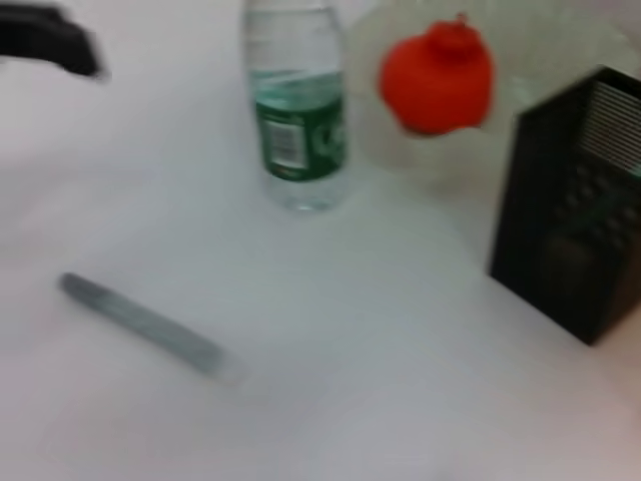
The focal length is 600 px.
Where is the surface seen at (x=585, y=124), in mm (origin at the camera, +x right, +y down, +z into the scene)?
(142, -64, 336)

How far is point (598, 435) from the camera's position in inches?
11.35

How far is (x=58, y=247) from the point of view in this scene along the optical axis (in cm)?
39.8

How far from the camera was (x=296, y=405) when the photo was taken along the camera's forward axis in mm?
306

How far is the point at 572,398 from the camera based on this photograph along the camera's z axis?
0.993ft

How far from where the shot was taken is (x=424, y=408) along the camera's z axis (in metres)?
0.302

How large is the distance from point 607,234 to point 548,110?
0.067 metres

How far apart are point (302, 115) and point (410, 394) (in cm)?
16.9

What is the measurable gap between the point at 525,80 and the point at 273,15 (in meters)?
0.253

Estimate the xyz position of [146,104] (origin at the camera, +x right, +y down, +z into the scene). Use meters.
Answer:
(-0.153, -0.116, 0.518)

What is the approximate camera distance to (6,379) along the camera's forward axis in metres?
0.326

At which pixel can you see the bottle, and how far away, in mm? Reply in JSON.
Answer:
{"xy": [295, 131], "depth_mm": 364}

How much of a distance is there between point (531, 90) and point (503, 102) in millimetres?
27

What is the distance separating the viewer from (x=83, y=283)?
35.8 cm

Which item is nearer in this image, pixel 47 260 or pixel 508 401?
pixel 508 401

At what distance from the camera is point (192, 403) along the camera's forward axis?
310 mm

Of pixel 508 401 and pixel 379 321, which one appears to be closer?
pixel 508 401

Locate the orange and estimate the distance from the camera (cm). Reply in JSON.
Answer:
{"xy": [438, 75], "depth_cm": 43.7}

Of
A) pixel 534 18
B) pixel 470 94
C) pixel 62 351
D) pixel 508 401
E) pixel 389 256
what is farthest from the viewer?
pixel 534 18
